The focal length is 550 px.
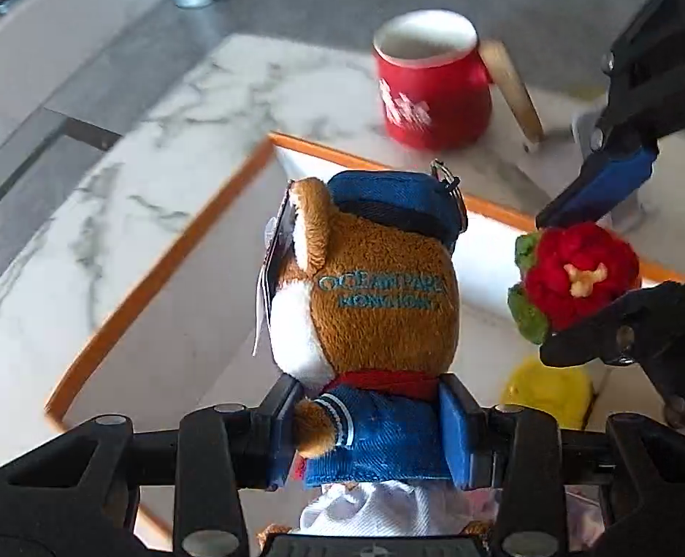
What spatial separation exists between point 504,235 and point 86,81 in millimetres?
1643

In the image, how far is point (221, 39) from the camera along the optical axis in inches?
57.25

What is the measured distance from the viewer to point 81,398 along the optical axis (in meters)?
0.262

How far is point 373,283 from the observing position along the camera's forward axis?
13.6 cm

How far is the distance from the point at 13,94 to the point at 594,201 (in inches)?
68.49

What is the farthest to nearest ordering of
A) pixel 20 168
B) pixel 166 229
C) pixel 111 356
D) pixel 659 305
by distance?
pixel 20 168 > pixel 166 229 > pixel 111 356 > pixel 659 305

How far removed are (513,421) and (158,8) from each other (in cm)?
198.8

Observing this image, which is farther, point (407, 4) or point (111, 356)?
point (407, 4)

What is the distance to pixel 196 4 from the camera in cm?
164.1

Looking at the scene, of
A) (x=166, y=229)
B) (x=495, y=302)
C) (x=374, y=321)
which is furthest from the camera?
(x=166, y=229)

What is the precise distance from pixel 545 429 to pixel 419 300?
2.12 inches

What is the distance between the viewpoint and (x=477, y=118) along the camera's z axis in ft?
1.352

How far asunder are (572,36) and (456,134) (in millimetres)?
1040

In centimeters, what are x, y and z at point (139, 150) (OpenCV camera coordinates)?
(-21.1, -12.9, 52.4)

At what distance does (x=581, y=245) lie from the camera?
14.4 cm

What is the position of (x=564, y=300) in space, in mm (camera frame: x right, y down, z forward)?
(62, 6, 144)

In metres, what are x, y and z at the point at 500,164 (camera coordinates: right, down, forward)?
(0.124, -0.089, 0.409)

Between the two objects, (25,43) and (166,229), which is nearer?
(166,229)

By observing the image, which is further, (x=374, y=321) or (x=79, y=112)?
(x=79, y=112)

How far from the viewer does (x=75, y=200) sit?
50.6cm

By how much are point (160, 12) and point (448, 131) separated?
165.7cm

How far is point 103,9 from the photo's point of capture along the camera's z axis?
1529 millimetres

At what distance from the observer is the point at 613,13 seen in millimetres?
1221
